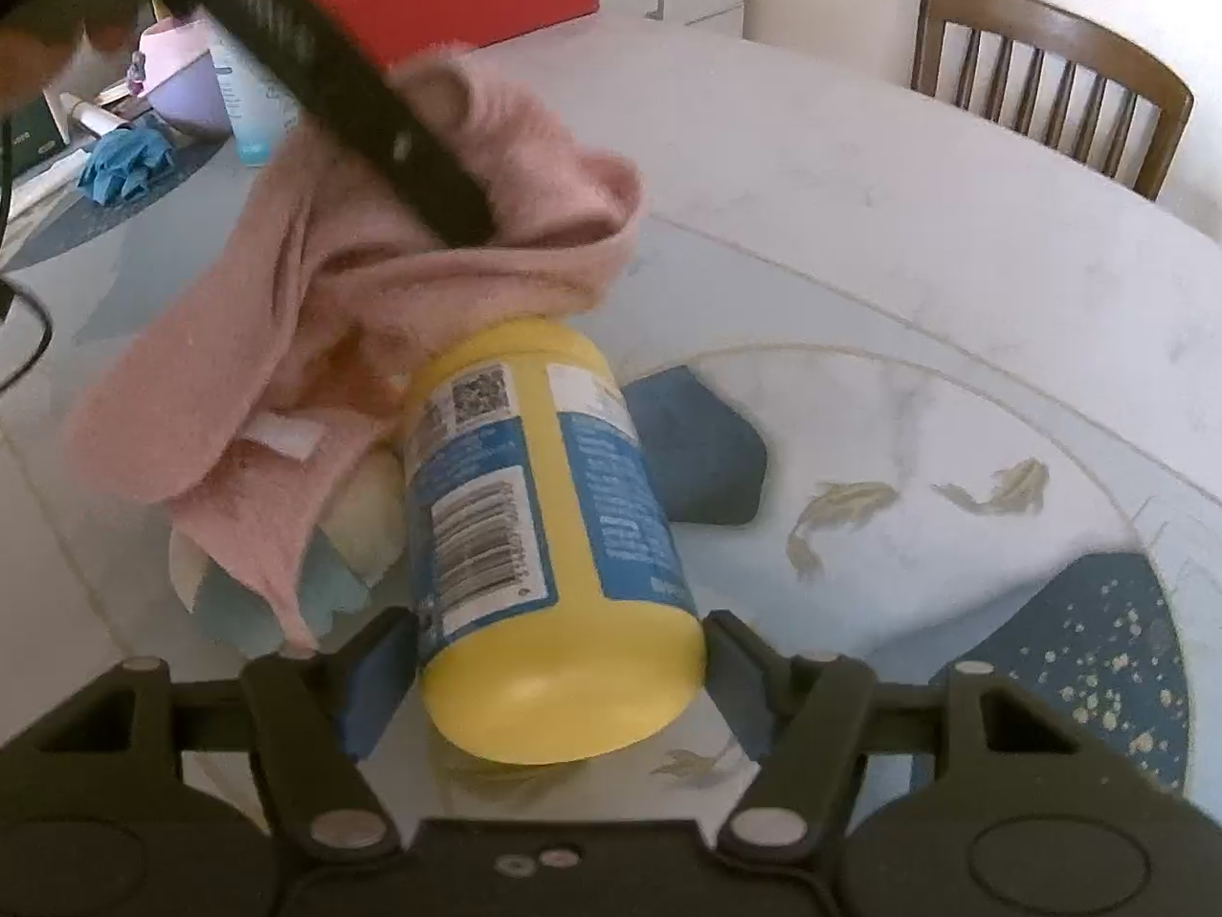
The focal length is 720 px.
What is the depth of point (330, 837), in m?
0.05
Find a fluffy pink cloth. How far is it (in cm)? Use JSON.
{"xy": [386, 302], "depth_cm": 17.3}
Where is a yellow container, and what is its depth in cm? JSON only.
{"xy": [548, 532], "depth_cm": 12.9}
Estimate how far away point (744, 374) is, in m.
0.25
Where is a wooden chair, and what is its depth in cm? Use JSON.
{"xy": [1068, 31], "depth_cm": 69.9}
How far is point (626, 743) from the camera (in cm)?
12.5
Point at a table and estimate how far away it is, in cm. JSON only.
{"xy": [912, 255], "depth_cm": 30.4}
